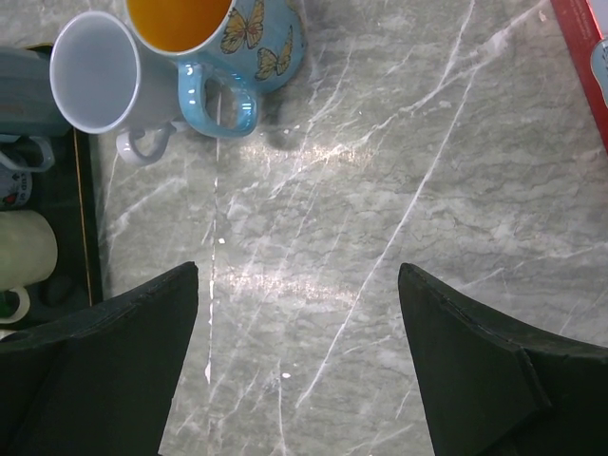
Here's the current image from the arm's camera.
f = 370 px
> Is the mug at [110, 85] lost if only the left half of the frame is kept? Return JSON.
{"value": "no"}
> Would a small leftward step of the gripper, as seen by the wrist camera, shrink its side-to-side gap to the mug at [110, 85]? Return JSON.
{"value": "yes"}
